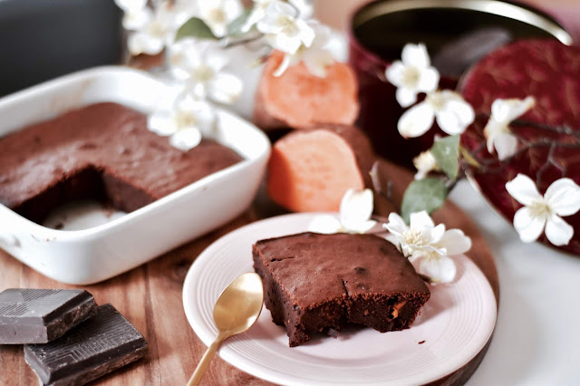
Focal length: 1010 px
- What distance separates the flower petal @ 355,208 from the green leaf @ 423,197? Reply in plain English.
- From the flower petal @ 355,208 to the green leaf @ 423,197 it is 1.8 inches.
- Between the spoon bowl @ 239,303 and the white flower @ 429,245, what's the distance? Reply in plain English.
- Measured in 3D, the distance from the spoon bowl @ 239,303 to the white flower @ 429,245 is 4.6 inches.
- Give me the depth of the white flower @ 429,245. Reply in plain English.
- Seen from the camera, the white flower @ 429,245 lies at a depth of 23.6 inches.
